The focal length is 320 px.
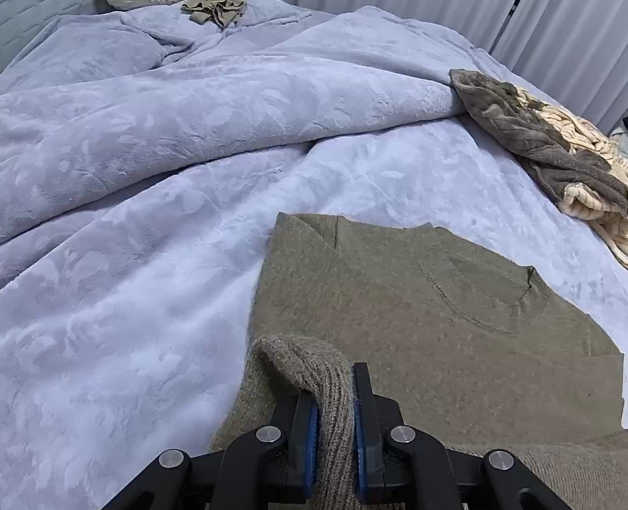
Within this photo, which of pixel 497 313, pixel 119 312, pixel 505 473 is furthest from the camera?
pixel 497 313

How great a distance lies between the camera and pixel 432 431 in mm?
213

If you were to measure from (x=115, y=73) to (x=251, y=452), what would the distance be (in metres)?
0.712

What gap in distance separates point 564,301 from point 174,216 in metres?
0.457

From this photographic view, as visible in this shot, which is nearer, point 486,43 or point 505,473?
point 505,473

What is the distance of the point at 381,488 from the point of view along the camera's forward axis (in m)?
0.056

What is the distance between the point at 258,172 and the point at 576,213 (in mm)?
526

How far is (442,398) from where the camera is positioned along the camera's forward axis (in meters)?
0.231

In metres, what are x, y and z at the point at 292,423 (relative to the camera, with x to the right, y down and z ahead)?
(-0.007, 0.047, 0.080)

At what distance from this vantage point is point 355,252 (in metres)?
0.293

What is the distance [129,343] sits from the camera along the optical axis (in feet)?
0.703

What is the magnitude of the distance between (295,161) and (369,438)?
343mm

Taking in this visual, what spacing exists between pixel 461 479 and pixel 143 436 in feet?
0.703

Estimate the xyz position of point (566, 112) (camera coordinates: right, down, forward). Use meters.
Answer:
(0.687, -0.430, 0.610)

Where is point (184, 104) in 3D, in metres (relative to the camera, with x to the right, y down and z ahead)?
(-0.144, -0.170, 0.303)

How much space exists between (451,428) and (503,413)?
6.2cm

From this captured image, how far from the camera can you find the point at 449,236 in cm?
32.4

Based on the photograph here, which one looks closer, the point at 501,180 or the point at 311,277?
the point at 311,277

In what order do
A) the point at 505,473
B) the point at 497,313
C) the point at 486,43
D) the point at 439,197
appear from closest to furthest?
the point at 505,473, the point at 497,313, the point at 439,197, the point at 486,43

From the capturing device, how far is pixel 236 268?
0.898ft

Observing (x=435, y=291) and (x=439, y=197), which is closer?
(x=435, y=291)

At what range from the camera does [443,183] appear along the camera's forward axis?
387mm

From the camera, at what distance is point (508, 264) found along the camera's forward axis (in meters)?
0.321
